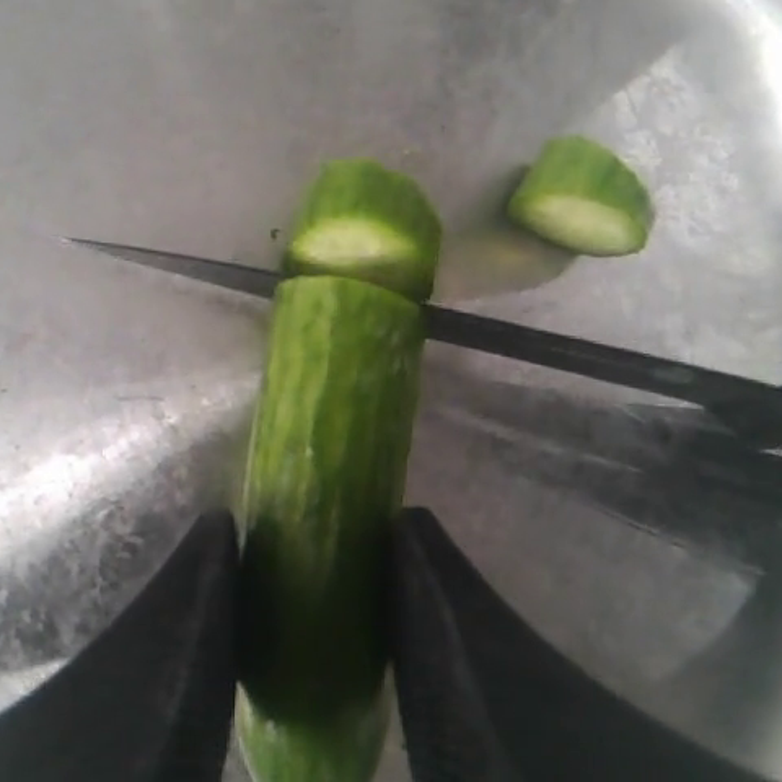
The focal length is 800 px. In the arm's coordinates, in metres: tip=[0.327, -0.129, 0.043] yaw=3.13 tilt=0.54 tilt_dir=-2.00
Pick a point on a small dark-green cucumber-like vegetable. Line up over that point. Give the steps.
Small dark-green cucumber-like vegetable: pixel (331, 491)
Going straight down, the gripper lands at: (314, 569)
Gap right in the image: about -0.001 m
Gap up in the image: about 0.012 m
Image right, in the arm's axes = (cos(yaw), sin(yaw)) = (cos(3.13), sin(3.13)) = (-1.000, 0.012)
Image up, in the arm's axes = (-sin(yaw), cos(yaw)) = (-0.012, -1.000)
Move = gap right * image right + gap up * image up = -0.001 * (-1.000, 0.012) + 0.012 * (-0.012, -1.000) = (0.001, -0.012) m
Goal = tip + move = (0.327, -0.129) + (0.001, -0.012) = (0.328, -0.141) m
Length of the move = sqrt(0.001^2 + (-0.012)^2) = 0.012 m
Lined up before moving (within 0.02 m)? 0.012 < 0.02, so yes
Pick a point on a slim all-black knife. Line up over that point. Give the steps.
Slim all-black knife: pixel (535, 346)
Going straight down, the gripper lands at: (314, 569)
Gap right in the image: about 0.048 m
Gap up in the image: about 0.037 m
Image right, in the arm's axes = (cos(yaw), sin(yaw)) = (cos(3.13), sin(3.13)) = (-1.000, 0.012)
Image up, in the arm's axes = (-sin(yaw), cos(yaw)) = (-0.012, -1.000)
Move = gap right * image right + gap up * image up = 0.048 * (-1.000, 0.012) + 0.037 * (-0.012, -1.000) = (-0.048, -0.036) m
Goal = tip + move = (0.327, -0.129) + (-0.048, -0.036) = (0.279, -0.165) m
Length of the move = sqrt((-0.048)^2 + (-0.036)^2) = 0.060 m
Lined up before moving (within 0.02 m)? 0.060 >= 0.02, so no
